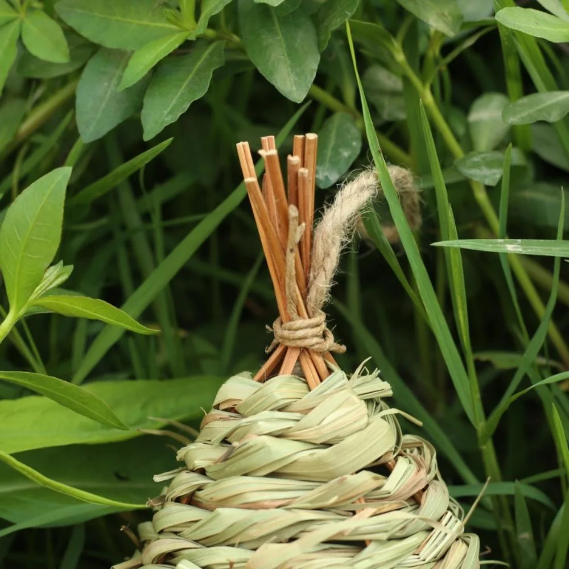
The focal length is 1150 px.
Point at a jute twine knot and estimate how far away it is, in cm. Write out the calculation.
Pixel: (305, 334)
Endpoints: (267, 328), (345, 346)
Size in pixels = sqrt((345 - 267)^2 + (346 - 328)^2) = 80 px
True size: about 2.5 cm
Distance = focal length * true size / size in pixels = 1150 * 2.5 / 80 = 35.9 cm
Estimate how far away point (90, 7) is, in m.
0.422
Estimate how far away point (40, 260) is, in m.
0.357
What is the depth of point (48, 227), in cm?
35.2
